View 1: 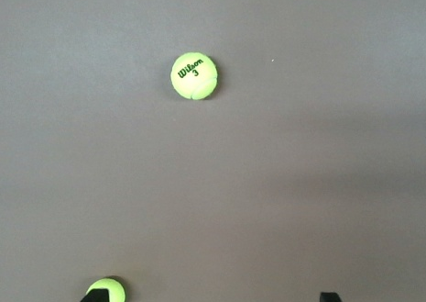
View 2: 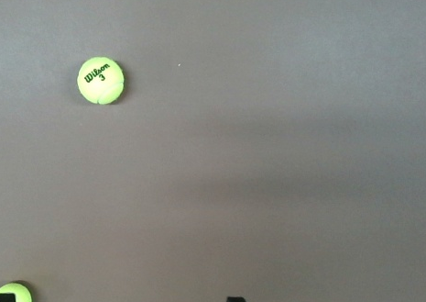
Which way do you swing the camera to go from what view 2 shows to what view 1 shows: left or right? left
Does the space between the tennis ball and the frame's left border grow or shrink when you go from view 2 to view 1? grow
